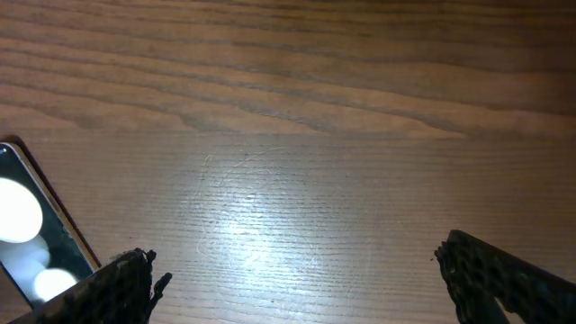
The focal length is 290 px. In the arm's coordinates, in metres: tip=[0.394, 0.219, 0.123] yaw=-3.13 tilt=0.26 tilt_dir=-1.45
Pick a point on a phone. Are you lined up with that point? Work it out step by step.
Phone: at (49, 260)
Where the gripper would land: (291, 178)
Offset right in the image ≈ -0.198 m
Offset up in the image ≈ -0.071 m
Image right, in the arm's axes = (cos(yaw), sin(yaw)) = (cos(-3.13), sin(-3.13)) = (-1.000, -0.012)
Image up, in the arm's axes = (-sin(yaw), cos(yaw)) = (0.012, -1.000)
Move = offset right * image right + offset up * image up = -0.198 * (-1.000, -0.012) + (-0.071) * (0.012, -1.000) = (0.197, 0.073) m
New position = tip + move = (0.394, 0.219) + (0.197, 0.073) = (0.591, 0.292) m
Length of the move = sqrt(0.197^2 + 0.073^2) = 0.210 m
Lined up (within 0.02 m)? 0.210 >= 0.02, so no
